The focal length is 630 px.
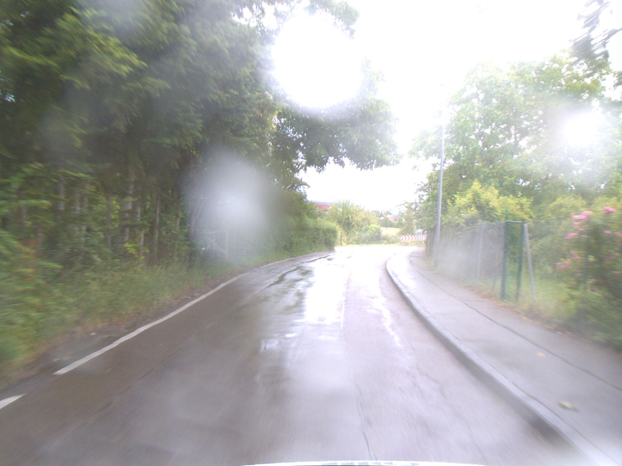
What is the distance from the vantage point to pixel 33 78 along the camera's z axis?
691 centimetres

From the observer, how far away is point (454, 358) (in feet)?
24.7

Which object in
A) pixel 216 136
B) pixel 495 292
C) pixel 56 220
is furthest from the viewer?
pixel 216 136

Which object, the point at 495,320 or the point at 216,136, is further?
the point at 216,136

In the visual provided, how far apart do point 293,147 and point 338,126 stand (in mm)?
3306

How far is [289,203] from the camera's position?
101 ft

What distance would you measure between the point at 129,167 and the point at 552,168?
2012cm

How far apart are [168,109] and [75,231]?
2747 mm

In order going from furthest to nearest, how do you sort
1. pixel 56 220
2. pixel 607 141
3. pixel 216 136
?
pixel 607 141
pixel 216 136
pixel 56 220

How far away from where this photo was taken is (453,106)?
2855cm

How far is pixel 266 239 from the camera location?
25.2 metres

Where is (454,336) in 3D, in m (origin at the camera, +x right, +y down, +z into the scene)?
(1.87, 1.29, 8.12)

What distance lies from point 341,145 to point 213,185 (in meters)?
4.38

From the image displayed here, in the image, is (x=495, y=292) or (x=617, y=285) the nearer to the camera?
(x=617, y=285)

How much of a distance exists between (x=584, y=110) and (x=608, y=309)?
1707 centimetres

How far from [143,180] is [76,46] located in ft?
18.0

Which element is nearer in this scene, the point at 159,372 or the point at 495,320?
the point at 159,372

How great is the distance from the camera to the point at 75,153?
8.90 meters

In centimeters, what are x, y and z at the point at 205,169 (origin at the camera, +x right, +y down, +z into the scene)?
(-249, -143, 1486)

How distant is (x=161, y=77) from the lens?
9276 millimetres

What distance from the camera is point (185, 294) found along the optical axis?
1363cm

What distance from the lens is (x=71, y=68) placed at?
6994 millimetres

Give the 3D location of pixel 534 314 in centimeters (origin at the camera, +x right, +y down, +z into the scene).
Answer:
(358, 125, 993)
